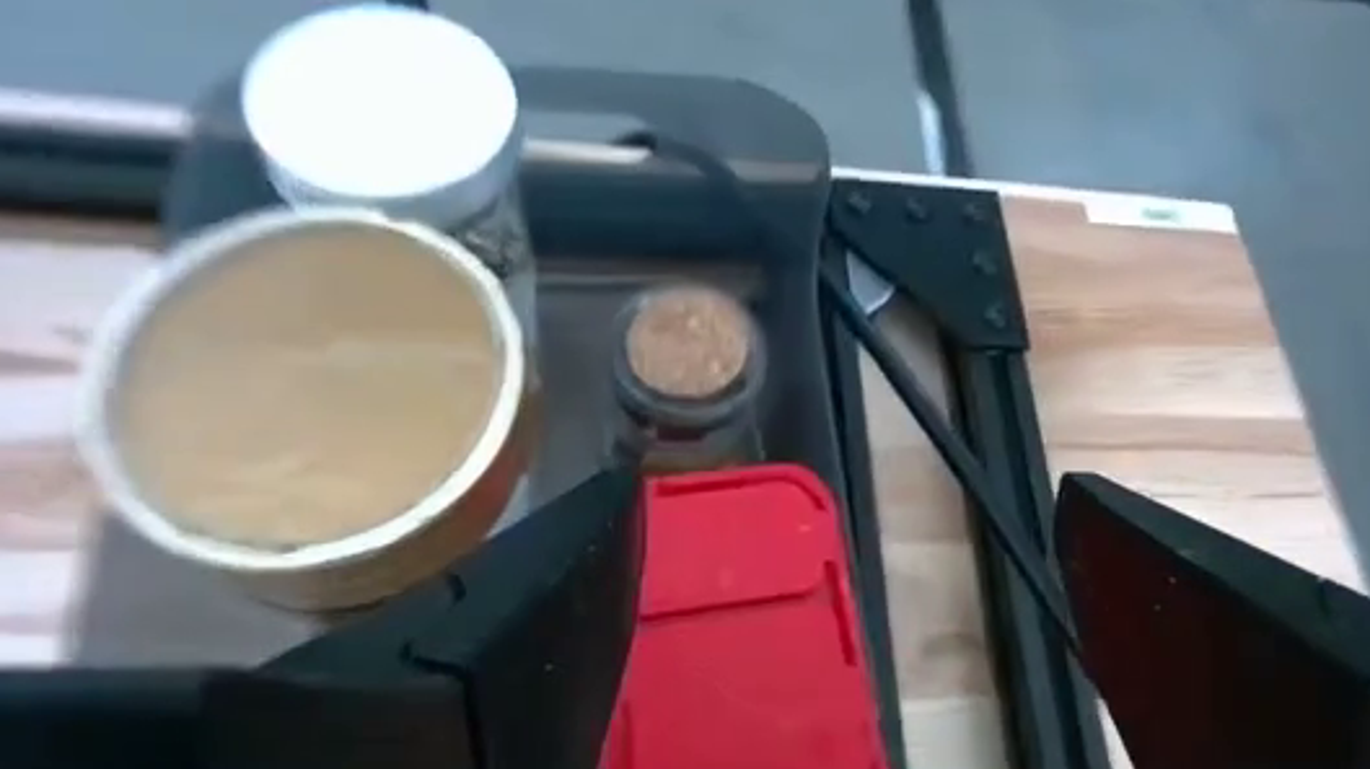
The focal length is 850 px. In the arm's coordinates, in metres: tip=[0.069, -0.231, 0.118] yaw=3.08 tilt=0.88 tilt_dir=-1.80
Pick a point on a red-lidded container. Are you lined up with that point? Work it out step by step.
Red-lidded container: pixel (736, 617)
Spot straight below the gripper: (779, 597)
Error right in the image ≈ -0.008 m
Error up in the image ≈ -0.003 m
Image right, in the arm's axes = (cos(yaw), sin(yaw)) = (cos(3.08), sin(3.08)) = (-0.998, 0.062)
Image up, in the arm's axes = (-sin(yaw), cos(yaw)) = (-0.062, -0.998)
Move = error right · image right + error up · image up = -0.008 · (-0.998, 0.062) + (-0.003) · (-0.062, -0.998) = (0.008, 0.002) m
New position = tip + move = (0.069, -0.231) + (0.008, 0.002) = (0.077, -0.229) m
Length of the move = √(0.008² + 0.002²) = 0.008 m
Lined up (within 0.02 m)? 0.008 < 0.02, so yes
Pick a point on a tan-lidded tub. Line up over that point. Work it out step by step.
Tan-lidded tub: pixel (304, 397)
Spot straight below the gripper: (779, 597)
Error right in the image ≈ -0.078 m
Error up in the image ≈ 0.019 m
Image right, in the arm's axes = (cos(yaw), sin(yaw)) = (cos(3.08), sin(3.08)) = (-0.998, 0.062)
Image up, in the arm's axes = (-sin(yaw), cos(yaw)) = (-0.062, -0.998)
Move = error right · image right + error up · image up = -0.078 · (-0.998, 0.062) + 0.019 · (-0.062, -0.998) = (0.077, -0.024) m
New position = tip + move = (0.069, -0.231) + (0.077, -0.024) = (0.146, -0.255) m
Length of the move = √(0.077² + (-0.024)²) = 0.081 m
Already lined up (within 0.02 m)? 0.081 ≥ 0.02, so no
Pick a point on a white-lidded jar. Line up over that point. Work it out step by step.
White-lidded jar: pixel (384, 104)
Spot straight below the gripper: (779, 597)
Error right in the image ≈ -0.079 m
Error up in the image ≈ 0.077 m
Image right, in the arm's axes = (cos(yaw), sin(yaw)) = (cos(3.08), sin(3.08)) = (-0.998, 0.062)
Image up, in the arm's axes = (-sin(yaw), cos(yaw)) = (-0.062, -0.998)
Move = error right · image right + error up · image up = -0.079 · (-0.998, 0.062) + 0.077 · (-0.062, -0.998) = (0.074, -0.082) m
New position = tip + move = (0.069, -0.231) + (0.074, -0.082) = (0.143, -0.313) m
Length of the move = √(0.074² + (-0.082)²) = 0.110 m
Already lined up (within 0.02 m)? 0.110 ≥ 0.02, so no
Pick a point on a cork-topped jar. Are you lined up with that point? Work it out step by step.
Cork-topped jar: pixel (692, 350)
Spot straight below the gripper: (779, 597)
Error right in the image ≈ -0.017 m
Error up in the image ≈ 0.063 m
Image right, in the arm's axes = (cos(yaw), sin(yaw)) = (cos(3.08), sin(3.08)) = (-0.998, 0.062)
Image up, in the arm's axes = (-sin(yaw), cos(yaw)) = (-0.062, -0.998)
Move = error right · image right + error up · image up = -0.017 · (-0.998, 0.062) + 0.063 · (-0.062, -0.998) = (0.013, -0.064) m
New position = tip + move = (0.069, -0.231) + (0.013, -0.064) = (0.082, -0.295) m
Length of the move = √(0.013² + (-0.064)²) = 0.065 m
Lined up (within 0.02 m)? 0.065 ≥ 0.02, so no
